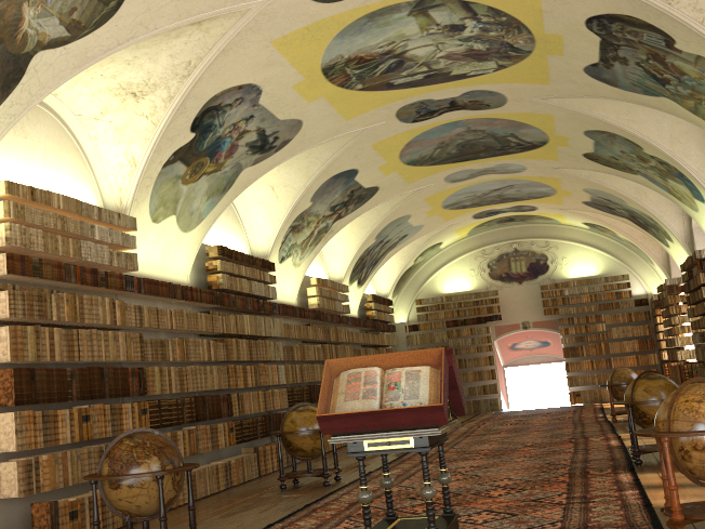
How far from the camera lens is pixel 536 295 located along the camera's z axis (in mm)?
39784

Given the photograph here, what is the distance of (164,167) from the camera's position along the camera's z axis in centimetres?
1667

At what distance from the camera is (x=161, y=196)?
1720 centimetres

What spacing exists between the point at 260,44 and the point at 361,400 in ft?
25.0

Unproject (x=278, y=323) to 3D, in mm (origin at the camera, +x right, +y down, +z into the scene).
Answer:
(-1805, 1441, 23277)

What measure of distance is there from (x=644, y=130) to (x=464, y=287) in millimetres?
19646

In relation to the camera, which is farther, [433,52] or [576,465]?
[433,52]

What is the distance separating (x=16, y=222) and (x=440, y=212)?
880 inches

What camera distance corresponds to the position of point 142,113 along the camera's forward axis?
1544 cm

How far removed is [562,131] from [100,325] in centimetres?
1314

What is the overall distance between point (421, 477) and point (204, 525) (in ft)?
15.1

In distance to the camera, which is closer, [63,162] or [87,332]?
[87,332]

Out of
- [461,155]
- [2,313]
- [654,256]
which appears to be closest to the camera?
[2,313]

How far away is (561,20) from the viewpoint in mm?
15556

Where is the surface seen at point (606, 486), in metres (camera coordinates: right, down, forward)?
(3.35, 2.94, 13.12)

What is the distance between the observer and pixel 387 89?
1925 centimetres

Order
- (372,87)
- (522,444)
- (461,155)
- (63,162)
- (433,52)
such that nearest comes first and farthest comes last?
1. (63,162)
2. (433,52)
3. (372,87)
4. (522,444)
5. (461,155)

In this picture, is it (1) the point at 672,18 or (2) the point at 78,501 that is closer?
(2) the point at 78,501

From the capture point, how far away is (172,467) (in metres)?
10.4

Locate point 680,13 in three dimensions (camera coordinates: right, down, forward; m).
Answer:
(4.61, -3.54, 13.75)

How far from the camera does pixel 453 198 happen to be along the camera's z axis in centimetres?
3206

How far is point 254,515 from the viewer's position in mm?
13604

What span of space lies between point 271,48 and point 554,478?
7.97 m
